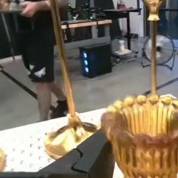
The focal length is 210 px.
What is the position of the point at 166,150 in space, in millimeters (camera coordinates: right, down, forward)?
(27, 21, 66)

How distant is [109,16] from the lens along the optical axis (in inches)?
149.89

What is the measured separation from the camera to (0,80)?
12.829 ft

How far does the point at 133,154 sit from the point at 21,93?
332.2 cm

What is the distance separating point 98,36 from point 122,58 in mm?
621

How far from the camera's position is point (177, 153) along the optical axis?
6.9 cm

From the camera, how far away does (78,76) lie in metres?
3.602

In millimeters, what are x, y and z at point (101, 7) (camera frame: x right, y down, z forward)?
(249, -1496, 3851)

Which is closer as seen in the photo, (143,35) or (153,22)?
(153,22)

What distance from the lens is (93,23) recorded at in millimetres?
3421

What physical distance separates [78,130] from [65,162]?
0.158m

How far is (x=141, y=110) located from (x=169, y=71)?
3.514 m

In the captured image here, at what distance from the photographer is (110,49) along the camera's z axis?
11.416 feet

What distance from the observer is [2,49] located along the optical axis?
3883 millimetres

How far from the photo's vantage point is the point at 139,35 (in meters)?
5.011

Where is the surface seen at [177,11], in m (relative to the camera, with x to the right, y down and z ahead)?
(1.907, -1.690, 4.231)

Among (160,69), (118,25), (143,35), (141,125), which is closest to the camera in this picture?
(141,125)

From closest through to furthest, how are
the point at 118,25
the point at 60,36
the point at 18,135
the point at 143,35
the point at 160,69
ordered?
the point at 60,36, the point at 18,135, the point at 160,69, the point at 118,25, the point at 143,35

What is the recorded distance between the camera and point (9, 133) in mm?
247

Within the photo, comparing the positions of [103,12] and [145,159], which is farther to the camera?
[103,12]

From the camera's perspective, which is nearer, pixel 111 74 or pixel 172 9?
pixel 111 74

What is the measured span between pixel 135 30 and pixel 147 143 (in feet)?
16.687

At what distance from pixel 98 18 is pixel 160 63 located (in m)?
1.343
